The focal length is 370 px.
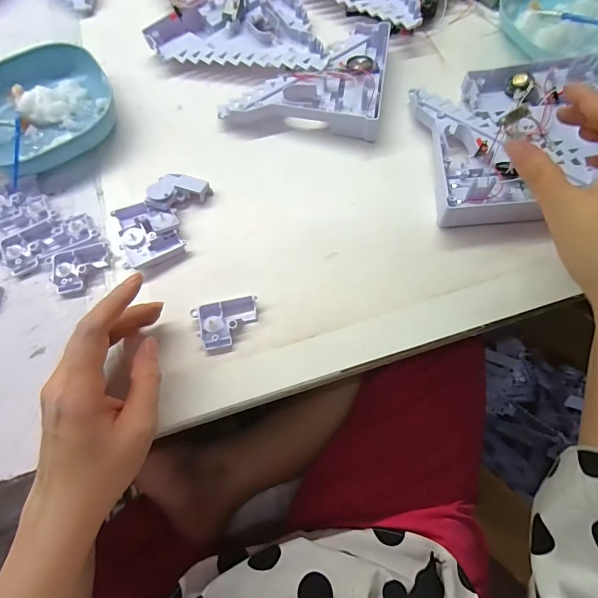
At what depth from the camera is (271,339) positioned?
11.61 inches

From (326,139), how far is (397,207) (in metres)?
0.10

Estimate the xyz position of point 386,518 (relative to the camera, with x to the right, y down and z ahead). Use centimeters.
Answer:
(8.8, 22.1, 37.7)

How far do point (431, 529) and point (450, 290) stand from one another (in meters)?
0.24

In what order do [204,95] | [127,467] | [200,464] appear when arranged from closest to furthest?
[127,467]
[204,95]
[200,464]

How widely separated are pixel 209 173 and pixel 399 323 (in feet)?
0.74

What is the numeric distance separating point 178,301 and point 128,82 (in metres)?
0.27

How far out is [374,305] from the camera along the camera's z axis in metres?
0.30

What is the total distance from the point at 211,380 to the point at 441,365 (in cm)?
25.1

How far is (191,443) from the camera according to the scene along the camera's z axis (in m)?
0.48

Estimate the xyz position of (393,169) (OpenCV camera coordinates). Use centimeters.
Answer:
(9.0, -12.3, 35.7)

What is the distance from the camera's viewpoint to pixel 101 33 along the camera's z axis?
1.461ft

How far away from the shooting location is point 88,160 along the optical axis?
36.6cm

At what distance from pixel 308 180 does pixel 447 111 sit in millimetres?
152

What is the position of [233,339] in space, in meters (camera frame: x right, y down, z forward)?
(-0.051, 0.032, 0.295)

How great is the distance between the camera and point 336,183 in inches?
14.03

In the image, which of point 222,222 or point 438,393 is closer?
point 222,222

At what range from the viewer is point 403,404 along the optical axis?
40.2cm

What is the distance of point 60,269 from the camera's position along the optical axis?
0.31 meters

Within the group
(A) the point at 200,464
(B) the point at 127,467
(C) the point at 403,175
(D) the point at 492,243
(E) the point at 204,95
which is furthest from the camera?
(A) the point at 200,464

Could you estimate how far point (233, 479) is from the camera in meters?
0.48

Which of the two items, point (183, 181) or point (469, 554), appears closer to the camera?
point (183, 181)

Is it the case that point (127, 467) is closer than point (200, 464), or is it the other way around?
point (127, 467)
